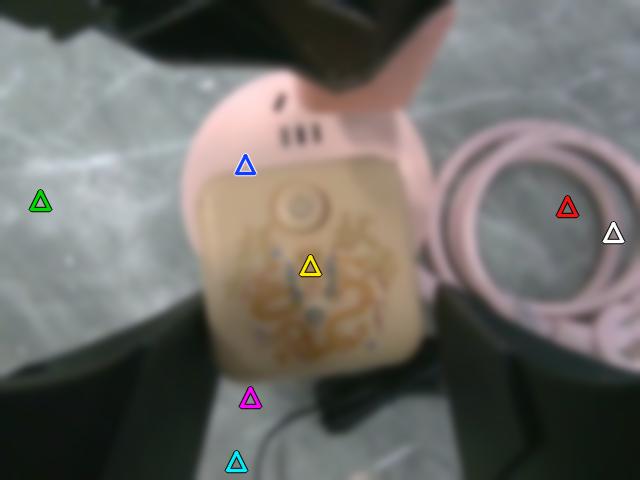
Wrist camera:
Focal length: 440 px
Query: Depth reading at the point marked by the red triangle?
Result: 7.8 inches.
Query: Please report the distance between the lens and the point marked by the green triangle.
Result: 8.2 inches.
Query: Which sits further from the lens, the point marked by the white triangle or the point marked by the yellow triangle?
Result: The point marked by the white triangle.
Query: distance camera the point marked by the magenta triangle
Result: 7.8 inches.
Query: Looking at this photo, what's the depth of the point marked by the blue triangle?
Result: 6.6 inches.
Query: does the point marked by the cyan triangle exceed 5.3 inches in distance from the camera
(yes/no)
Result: Yes.
